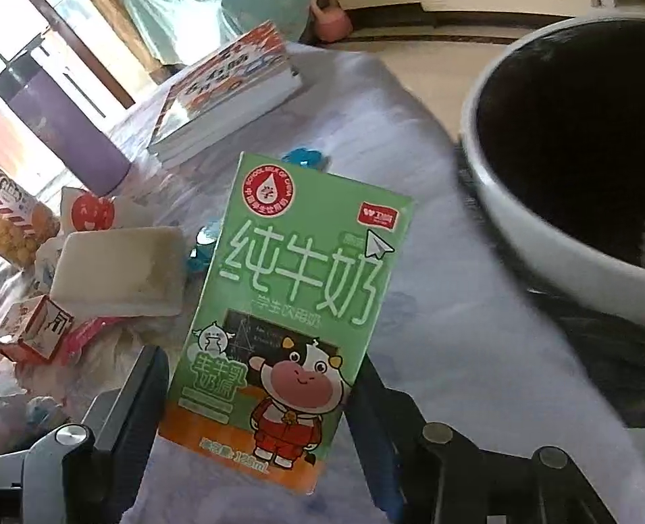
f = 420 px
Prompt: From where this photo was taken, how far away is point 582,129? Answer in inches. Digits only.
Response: 8.1

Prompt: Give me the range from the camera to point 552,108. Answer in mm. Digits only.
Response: 200

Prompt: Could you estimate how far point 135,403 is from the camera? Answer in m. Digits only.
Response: 0.089

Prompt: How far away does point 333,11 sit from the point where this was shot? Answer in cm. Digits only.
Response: 155.6

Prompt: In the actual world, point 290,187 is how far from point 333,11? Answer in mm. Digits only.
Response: 1785

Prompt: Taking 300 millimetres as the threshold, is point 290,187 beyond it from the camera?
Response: No.

